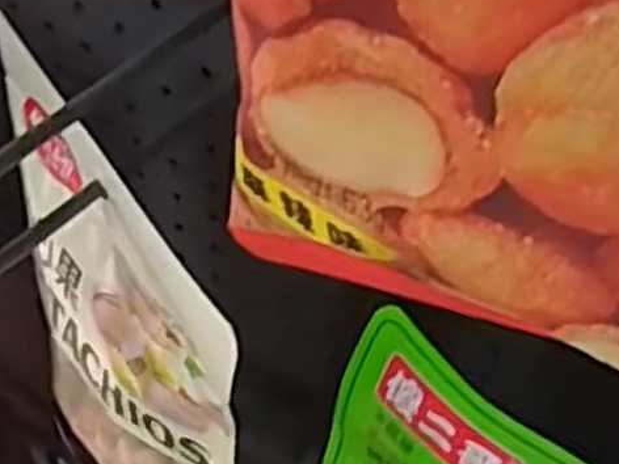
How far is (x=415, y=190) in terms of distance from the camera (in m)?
0.122

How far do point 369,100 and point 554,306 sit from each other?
0.033m

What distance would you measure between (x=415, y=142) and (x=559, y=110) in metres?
0.018

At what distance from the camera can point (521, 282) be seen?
123mm

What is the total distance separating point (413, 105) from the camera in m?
0.114

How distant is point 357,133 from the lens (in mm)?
122

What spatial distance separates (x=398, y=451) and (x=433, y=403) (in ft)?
0.075

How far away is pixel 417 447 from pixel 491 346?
0.210 m

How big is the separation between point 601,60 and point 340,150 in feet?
0.115

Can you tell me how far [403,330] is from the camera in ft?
0.938

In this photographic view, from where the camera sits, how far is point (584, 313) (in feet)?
0.396

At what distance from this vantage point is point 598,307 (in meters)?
0.119

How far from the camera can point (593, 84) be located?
10.1 cm

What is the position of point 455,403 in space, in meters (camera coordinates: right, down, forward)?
(0.039, 0.046, 0.276)

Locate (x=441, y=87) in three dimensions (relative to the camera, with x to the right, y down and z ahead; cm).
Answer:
(1.4, -1.5, 11.1)

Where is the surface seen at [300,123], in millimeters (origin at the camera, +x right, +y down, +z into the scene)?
(-1, -13, 125)

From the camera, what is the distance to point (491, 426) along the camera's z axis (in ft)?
0.887
